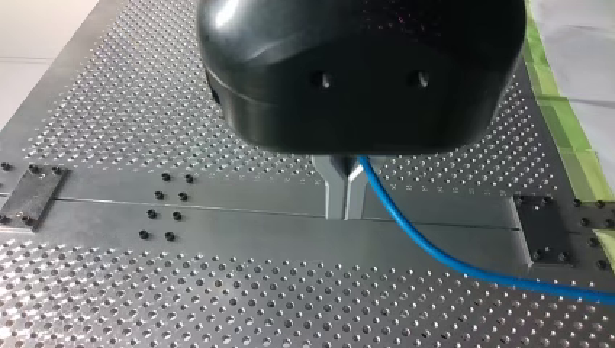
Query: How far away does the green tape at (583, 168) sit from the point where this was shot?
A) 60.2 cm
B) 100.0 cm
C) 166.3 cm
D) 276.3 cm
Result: A
